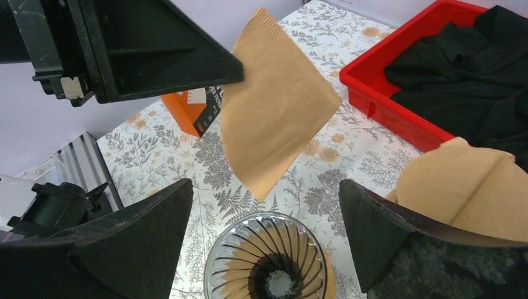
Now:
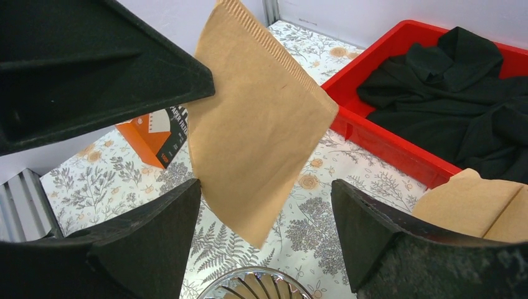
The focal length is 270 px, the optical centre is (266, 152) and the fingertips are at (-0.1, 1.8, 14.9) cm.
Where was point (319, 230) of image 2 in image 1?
[335, 198]
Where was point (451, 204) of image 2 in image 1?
[442, 168]
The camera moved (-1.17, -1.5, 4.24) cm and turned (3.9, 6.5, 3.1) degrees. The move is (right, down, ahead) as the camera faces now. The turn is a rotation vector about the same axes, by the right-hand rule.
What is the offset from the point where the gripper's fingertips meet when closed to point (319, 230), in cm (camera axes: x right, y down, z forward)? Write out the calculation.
Same point in image 1: (335, 198)
Lens distortion: small
Without the rotation = (335, 198) rotated by (-3.9, -6.5, -3.1) degrees = (307, 213)
Parallax in y = 213 - 230 = -17 px
Pixels from centre = 213 - 152 = 61 px
Depth = (focal length · move down - pixels from centre · move ahead) / parallax = (270 · (-1.5) - 61 · 4.24) / (-17) = (-405 - 258.64) / (-17) = -663.64 / (-17) = 39.0 cm
Right of the camera = (x - centre x) · depth / focal length = (319 - 266) · 39.0 / 270 = 7.7 cm
Down from the camera = (y - centre y) · depth / focal length = (230 - 152) · 39.0 / 270 = 11.3 cm
Offset = (right, down, depth) - fingertips = (7.7, 11.3, 39.0) - (-0.1, 1.8, 14.9) = (7.8, 9.5, 24.1) cm
If I closed now, would that point be between the fingertips? no
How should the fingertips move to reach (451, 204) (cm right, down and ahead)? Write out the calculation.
Same point in image 1: (442, 168)
Lens distortion: small
Without the rotation = (442, 168) rotated by (-3.9, -6.5, -3.1) degrees = (403, 177)
Parallax in x = 403 - 451 = -48 px
Pixels from centre = 403 - 266 = 137 px
Depth = (focal length · move right - pixels from centre · move ahead) / parallax = (270 · (-1.17) - 137 · 4.24) / (-48) = (-315.9 - 580.88) / (-48) = -896.78 / (-48) = 18.7 cm
Right of the camera ≈ 13.0 cm
Down from the camera ≈ 3.6 cm
Offset = (right, down, depth) - fingertips = (13.0, 3.6, 18.7) - (-0.1, 1.8, 14.9) = (13.1, 1.8, 3.8) cm
If I closed now, would that point be between the fingertips? no
